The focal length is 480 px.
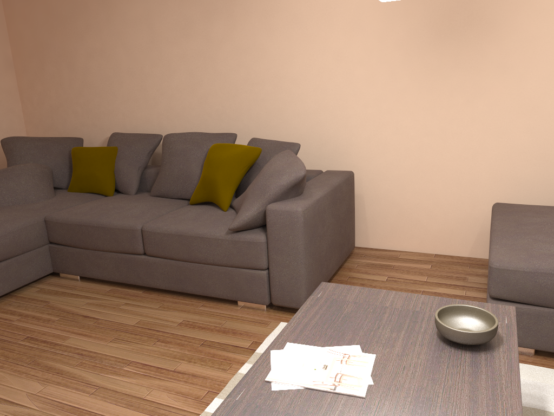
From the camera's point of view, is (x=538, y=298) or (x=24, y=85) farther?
(x=24, y=85)

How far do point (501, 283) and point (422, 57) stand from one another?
2023mm

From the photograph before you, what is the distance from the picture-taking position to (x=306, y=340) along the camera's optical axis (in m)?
1.84

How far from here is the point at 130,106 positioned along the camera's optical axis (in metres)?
5.09

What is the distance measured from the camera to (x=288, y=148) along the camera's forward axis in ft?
12.2

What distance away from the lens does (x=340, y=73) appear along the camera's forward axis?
4.10 m

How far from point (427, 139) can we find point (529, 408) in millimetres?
2288

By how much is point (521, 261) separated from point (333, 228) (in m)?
1.37

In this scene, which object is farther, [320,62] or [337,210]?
[320,62]

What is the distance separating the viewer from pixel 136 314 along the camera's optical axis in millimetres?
3353

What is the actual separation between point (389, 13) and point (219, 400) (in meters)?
3.12

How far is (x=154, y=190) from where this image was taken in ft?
14.3

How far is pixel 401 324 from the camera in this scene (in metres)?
1.92

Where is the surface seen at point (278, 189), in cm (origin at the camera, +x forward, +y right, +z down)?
(309, 1, -12)

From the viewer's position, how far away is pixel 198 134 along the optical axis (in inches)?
170

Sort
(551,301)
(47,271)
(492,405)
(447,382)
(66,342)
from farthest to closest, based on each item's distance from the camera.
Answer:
(47,271)
(66,342)
(551,301)
(447,382)
(492,405)

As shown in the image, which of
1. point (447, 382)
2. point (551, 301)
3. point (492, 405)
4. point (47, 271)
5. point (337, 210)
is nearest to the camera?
point (492, 405)

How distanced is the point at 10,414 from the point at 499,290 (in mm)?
2594

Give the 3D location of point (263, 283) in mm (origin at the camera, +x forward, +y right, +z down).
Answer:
(3223, -89, 507)

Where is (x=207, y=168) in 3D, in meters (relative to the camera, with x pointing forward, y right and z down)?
(3.83, -0.56, -0.31)

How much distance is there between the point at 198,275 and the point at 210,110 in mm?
1930

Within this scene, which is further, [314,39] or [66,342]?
[314,39]

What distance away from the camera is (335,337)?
6.07ft
